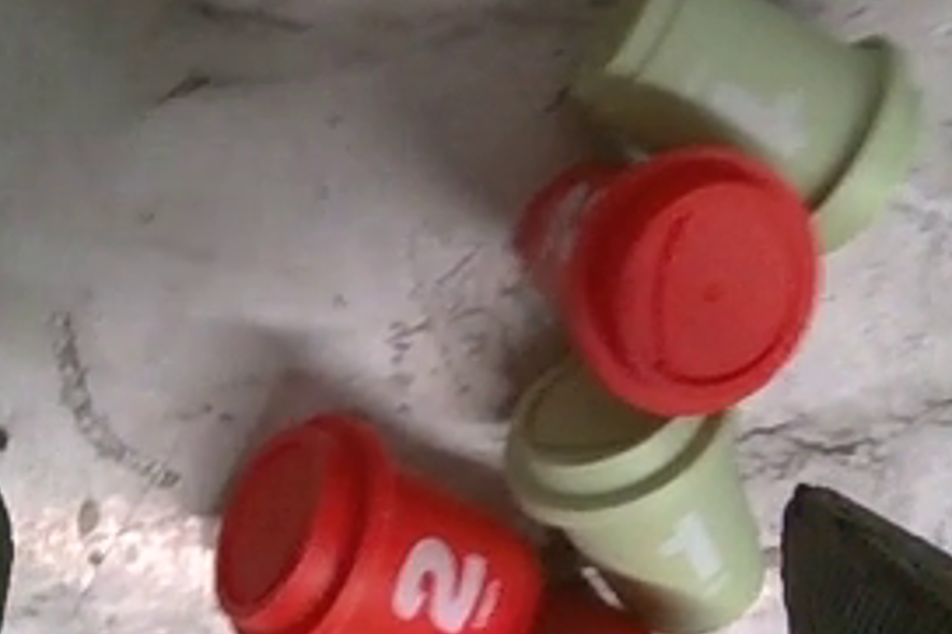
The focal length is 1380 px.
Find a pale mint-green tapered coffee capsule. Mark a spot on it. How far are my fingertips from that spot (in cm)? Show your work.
Where the fingertips would meet: pixel (347, 510), depth ≈ 15.0 cm
Pale mint-green tapered coffee capsule: pixel (642, 488), depth ≈ 19.4 cm
Ahead = object depth − fingertip depth = 19.4 − 15.0 = 4.4 cm
Right of the fingertips ≈ 4.0 cm
Down from the fingertips ≈ 0.2 cm
Distance = √(ahead² + right² + down²) = √(4.4² + 4.0² + 0.2²) = 5.9 cm
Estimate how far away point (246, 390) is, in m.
0.21
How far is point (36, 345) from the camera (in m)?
0.20
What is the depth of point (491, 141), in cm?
21.1
